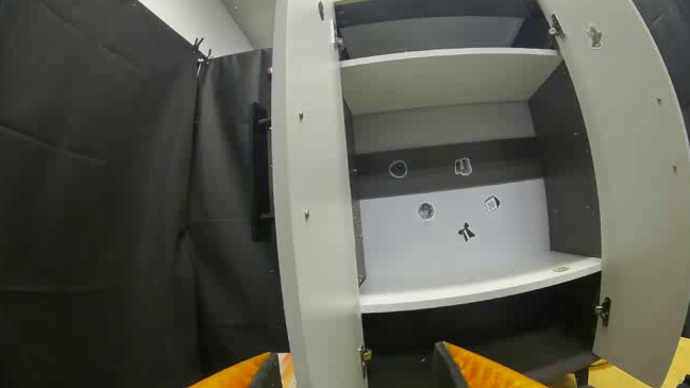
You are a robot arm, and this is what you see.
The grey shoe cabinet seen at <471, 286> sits 52.6cm from the camera.
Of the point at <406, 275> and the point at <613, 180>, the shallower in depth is the point at <613, 180>.
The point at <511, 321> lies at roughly 71.6cm from the camera.
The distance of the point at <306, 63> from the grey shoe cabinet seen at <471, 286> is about 46.4cm.
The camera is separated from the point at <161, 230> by 118.3cm.
